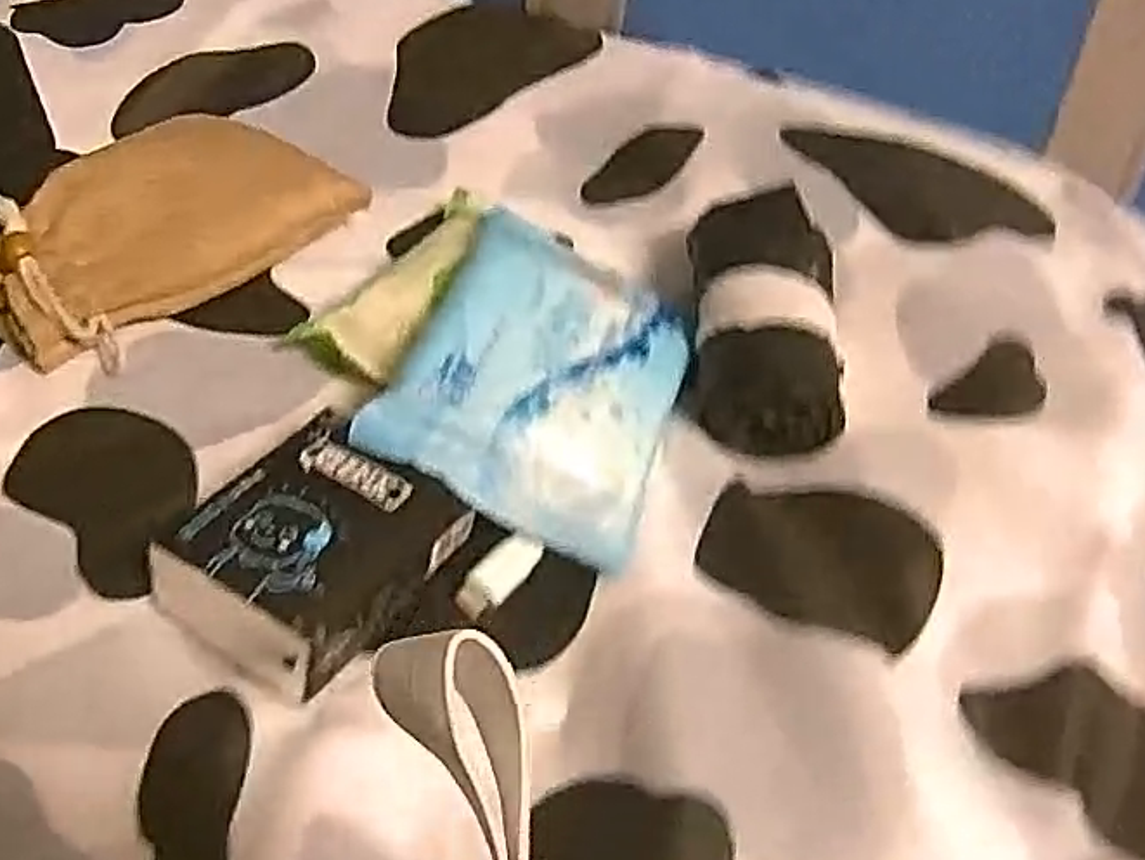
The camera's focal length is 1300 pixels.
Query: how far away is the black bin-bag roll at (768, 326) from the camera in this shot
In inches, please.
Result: about 14.7 in
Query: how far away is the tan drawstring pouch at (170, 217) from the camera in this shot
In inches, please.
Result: about 15.8 in
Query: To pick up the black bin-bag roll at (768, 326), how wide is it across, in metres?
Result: about 0.042 m
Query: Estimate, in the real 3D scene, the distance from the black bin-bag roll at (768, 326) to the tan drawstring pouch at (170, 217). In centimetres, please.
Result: about 19.4 cm
